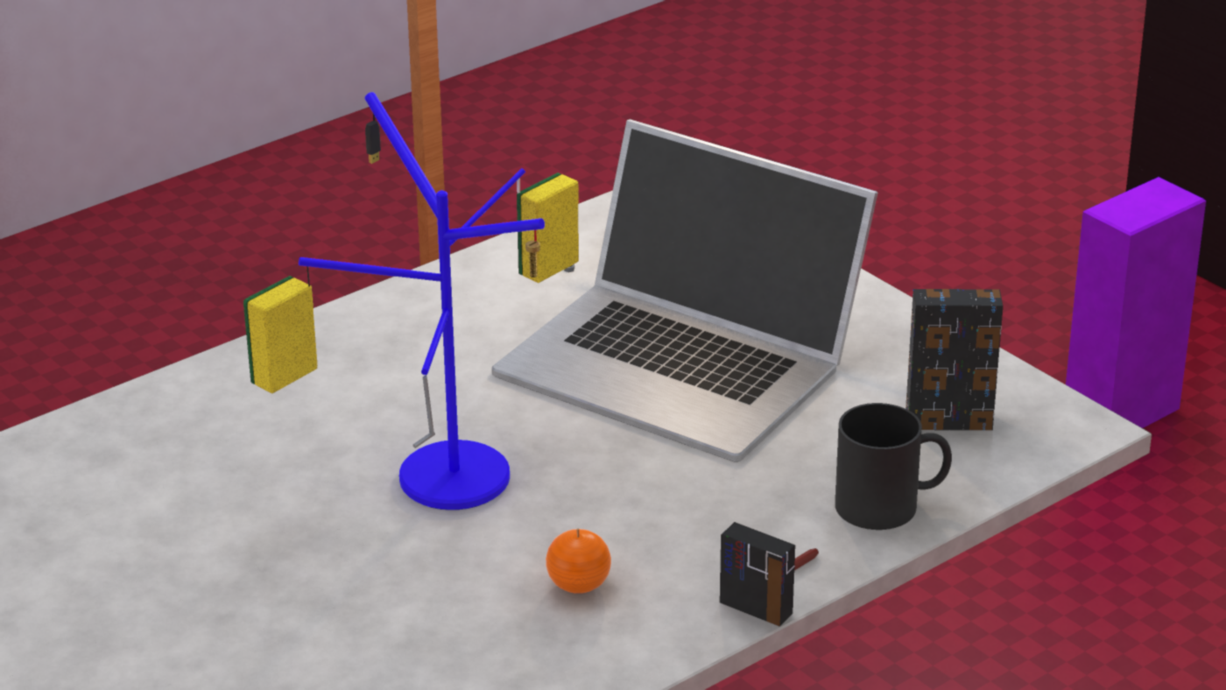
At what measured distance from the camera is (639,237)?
3.337 m

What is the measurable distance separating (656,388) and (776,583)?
45.6cm

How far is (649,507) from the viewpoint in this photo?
9.810 feet

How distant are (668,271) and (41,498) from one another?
0.819m

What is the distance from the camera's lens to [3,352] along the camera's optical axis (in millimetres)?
4963

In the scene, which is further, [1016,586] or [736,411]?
[1016,586]

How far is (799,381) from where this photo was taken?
318.5 cm

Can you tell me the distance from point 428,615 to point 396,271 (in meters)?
0.370

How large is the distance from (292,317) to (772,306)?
66.3cm

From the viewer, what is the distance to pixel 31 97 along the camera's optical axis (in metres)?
5.230

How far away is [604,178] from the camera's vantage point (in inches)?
217.29

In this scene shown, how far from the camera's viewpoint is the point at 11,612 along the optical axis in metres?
2.836

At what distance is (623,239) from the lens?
10.988 ft

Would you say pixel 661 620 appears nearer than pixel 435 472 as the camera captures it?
Yes

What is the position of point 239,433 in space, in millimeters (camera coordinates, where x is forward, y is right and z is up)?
(3120, -435, -103)

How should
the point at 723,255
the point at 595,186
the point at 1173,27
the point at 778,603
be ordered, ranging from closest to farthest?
the point at 778,603, the point at 723,255, the point at 1173,27, the point at 595,186

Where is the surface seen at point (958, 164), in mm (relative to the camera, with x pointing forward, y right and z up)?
(5561, 717, 375)
